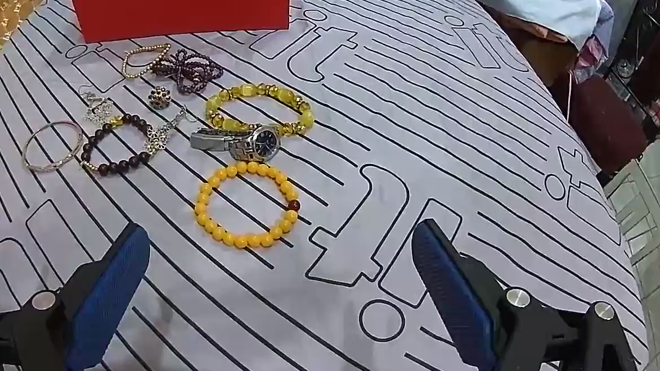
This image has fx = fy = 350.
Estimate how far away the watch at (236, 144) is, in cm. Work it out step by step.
Physical size ≈ 6.4 cm
Edges: (191, 146), (280, 143)
Apparent size = √((280 − 191)² + (146 − 143)²) = 89 px
Distance = focal length × physical size / apparent size = 350 × 6.4 / 89 = 25.2 cm
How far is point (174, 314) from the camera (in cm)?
16.8
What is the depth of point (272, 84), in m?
0.295
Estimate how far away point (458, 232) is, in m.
0.203
